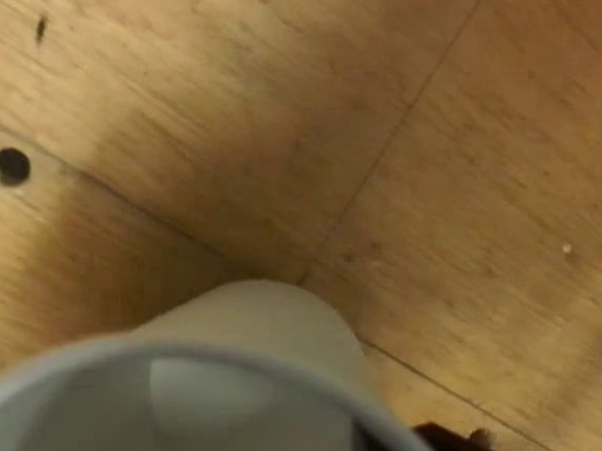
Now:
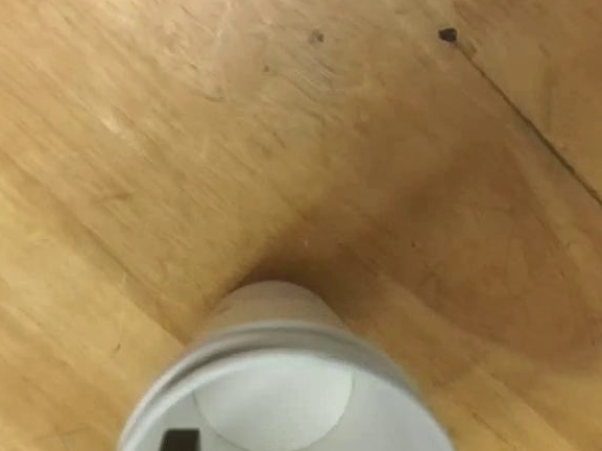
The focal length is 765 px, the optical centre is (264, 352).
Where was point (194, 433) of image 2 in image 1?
on the gripper
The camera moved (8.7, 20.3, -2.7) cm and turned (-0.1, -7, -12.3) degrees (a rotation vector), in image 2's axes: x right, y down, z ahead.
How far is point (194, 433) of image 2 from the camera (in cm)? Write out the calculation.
In image 1: it moves with the camera, so can't triangulate
Depth: about 15.3 cm
